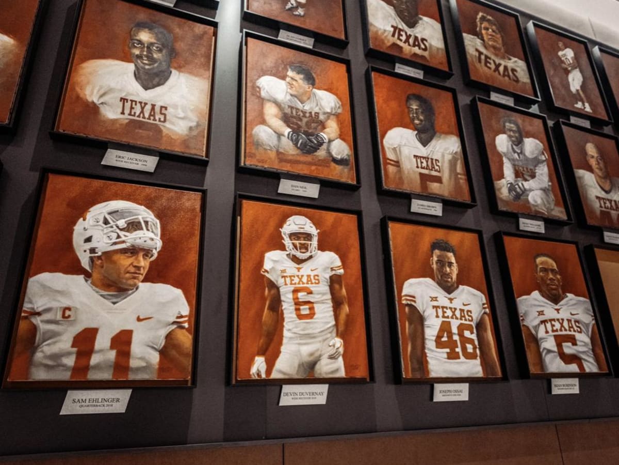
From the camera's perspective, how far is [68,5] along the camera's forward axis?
4.68 ft

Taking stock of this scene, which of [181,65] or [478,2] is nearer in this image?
[181,65]

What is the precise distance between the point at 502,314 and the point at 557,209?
2.01 ft

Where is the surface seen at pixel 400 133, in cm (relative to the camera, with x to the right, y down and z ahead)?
(37, -40, 168)

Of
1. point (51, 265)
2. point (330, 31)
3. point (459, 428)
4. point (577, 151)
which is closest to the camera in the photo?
point (51, 265)

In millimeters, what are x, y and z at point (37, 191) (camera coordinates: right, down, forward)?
(-734, -111, 1115)

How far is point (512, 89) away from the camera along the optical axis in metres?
2.05

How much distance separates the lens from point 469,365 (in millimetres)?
1412

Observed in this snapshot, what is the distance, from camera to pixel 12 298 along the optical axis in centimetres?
105

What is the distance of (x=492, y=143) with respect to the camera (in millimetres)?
1851

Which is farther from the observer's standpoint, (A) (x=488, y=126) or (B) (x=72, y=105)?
(A) (x=488, y=126)

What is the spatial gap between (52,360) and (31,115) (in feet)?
2.41

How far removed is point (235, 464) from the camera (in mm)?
1110

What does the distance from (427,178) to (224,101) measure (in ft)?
2.74

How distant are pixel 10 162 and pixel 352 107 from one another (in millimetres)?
1159

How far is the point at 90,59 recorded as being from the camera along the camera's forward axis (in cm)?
131

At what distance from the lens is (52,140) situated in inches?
48.3

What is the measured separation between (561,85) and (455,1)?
726 millimetres

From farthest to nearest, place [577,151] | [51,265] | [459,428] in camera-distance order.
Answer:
[577,151] → [459,428] → [51,265]

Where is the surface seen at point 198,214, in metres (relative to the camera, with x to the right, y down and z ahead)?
(-0.34, -0.06, 1.27)

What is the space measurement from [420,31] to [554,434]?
179 cm

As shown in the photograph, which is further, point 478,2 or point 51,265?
point 478,2

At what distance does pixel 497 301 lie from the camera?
161 cm
